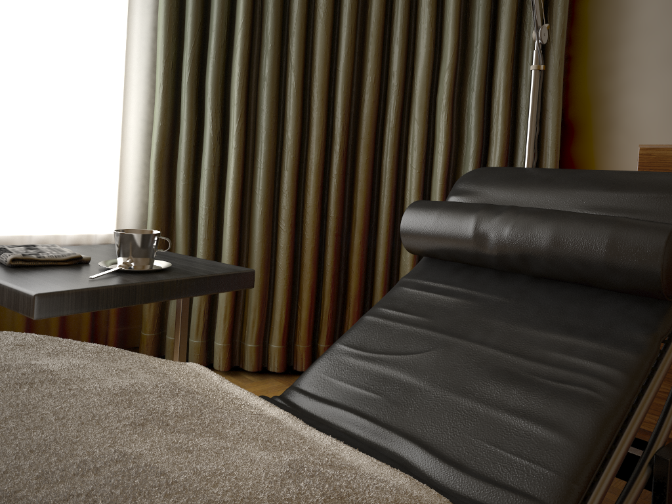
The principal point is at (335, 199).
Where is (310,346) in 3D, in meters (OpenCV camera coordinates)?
(-0.09, 0.55, 2.17)

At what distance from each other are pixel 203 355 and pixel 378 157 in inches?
39.0

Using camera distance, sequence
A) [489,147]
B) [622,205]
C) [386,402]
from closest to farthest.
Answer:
1. [386,402]
2. [622,205]
3. [489,147]

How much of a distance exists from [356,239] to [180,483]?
1.77m

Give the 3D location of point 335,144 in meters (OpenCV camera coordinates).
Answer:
(0.00, -0.21, 2.15)

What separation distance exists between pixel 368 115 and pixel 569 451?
1.52 meters

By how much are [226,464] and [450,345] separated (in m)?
0.68

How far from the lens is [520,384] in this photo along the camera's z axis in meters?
0.94

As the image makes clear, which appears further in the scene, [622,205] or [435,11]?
[435,11]

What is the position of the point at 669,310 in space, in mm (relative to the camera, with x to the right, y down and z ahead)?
(567, 189, 987)

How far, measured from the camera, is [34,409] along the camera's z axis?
1.70 feet

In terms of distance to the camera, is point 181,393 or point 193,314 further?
point 193,314

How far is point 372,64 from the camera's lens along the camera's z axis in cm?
214

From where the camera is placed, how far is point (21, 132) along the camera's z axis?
6.33 feet

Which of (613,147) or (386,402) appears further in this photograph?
(613,147)

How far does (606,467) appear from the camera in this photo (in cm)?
81

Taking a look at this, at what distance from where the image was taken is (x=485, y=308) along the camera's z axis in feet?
3.76

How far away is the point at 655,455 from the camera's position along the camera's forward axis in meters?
0.91

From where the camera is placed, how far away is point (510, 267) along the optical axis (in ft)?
3.78

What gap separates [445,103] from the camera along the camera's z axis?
2.12 meters

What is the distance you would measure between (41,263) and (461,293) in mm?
868

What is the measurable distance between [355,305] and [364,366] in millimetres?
1098

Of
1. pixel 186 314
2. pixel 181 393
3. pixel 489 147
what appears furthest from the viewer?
pixel 489 147
